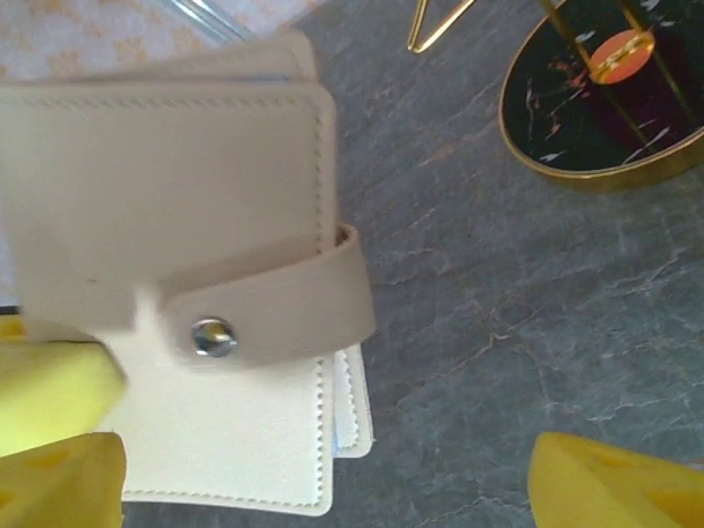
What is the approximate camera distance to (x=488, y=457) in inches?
11.62

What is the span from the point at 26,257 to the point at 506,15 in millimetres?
415

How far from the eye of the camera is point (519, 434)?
0.944 feet

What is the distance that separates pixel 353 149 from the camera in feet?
1.668

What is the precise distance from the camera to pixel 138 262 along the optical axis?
115mm

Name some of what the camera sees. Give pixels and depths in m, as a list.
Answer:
- card holder (180,197): 0.111 m

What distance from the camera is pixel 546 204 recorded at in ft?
1.084

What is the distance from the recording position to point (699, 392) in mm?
238

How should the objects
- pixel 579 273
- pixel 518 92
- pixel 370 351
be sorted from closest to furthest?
pixel 579 273
pixel 518 92
pixel 370 351

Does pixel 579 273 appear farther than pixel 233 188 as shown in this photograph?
Yes

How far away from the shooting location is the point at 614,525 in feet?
0.229

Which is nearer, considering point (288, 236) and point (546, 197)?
point (288, 236)

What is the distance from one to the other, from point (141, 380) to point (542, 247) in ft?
0.846

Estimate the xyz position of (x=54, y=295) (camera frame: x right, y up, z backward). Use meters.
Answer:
(-0.068, -0.007, -0.117)

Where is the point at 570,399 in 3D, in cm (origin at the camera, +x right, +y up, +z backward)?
(11.2, -6.9, -27.6)

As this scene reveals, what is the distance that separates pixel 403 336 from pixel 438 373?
42mm

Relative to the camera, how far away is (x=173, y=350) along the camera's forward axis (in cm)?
11.9

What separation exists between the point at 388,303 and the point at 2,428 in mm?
305
